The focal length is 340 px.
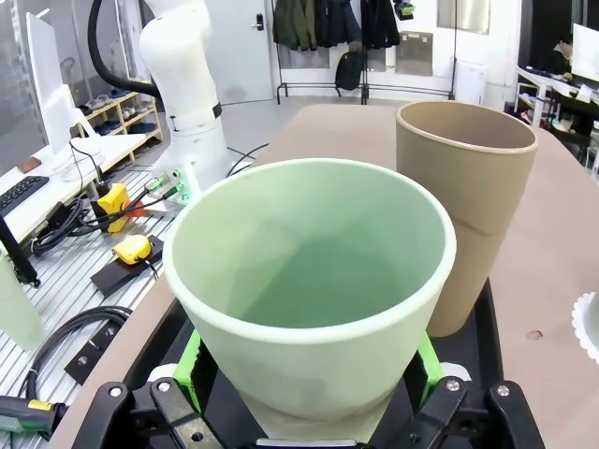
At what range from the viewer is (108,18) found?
2.462 meters

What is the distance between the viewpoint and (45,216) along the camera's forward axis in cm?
63.1

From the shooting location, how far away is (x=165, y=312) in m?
0.264

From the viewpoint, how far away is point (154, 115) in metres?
3.156

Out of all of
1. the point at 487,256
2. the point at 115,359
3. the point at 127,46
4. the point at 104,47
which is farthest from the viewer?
the point at 127,46

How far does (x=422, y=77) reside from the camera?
351.3cm

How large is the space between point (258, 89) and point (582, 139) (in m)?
3.552

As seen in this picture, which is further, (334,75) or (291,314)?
(334,75)

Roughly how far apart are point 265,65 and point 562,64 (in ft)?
11.299

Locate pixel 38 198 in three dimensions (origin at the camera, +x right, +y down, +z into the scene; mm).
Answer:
(-671, -96, 686)

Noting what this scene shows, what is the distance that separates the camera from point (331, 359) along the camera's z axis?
0.068 m

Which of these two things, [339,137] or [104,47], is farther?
[104,47]

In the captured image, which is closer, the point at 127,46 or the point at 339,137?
the point at 339,137

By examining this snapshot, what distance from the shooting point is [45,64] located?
24.52 inches

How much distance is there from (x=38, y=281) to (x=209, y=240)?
0.514m

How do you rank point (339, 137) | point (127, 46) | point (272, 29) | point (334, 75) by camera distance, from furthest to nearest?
1. point (334, 75)
2. point (272, 29)
3. point (127, 46)
4. point (339, 137)

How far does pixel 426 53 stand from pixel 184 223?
13.580 ft

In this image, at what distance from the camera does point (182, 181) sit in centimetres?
66.2

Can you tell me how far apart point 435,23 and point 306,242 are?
4103 millimetres

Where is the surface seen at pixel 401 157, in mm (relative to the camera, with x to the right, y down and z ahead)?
(56, -44, 180)

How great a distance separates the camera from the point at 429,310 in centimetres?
7.8

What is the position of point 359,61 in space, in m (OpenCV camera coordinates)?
(0.662, -1.939, 3.390)

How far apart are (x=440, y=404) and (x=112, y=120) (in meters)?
3.328
